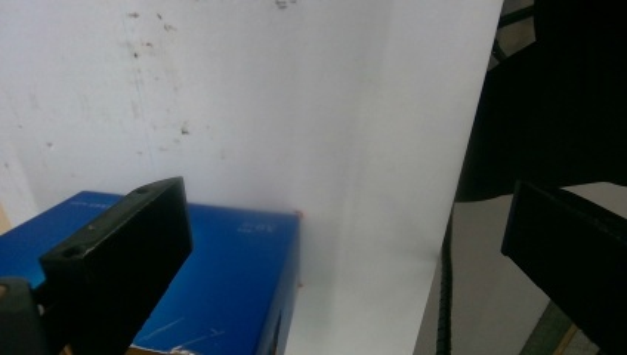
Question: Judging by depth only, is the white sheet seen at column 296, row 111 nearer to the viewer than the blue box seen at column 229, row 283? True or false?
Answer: false

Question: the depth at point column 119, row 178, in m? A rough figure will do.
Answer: 0.34

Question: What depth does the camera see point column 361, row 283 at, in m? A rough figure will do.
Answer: 0.35

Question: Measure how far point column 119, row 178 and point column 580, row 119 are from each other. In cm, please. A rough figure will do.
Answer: 50

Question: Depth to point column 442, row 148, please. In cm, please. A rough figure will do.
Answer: 28

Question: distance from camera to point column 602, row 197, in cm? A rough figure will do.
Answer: 91

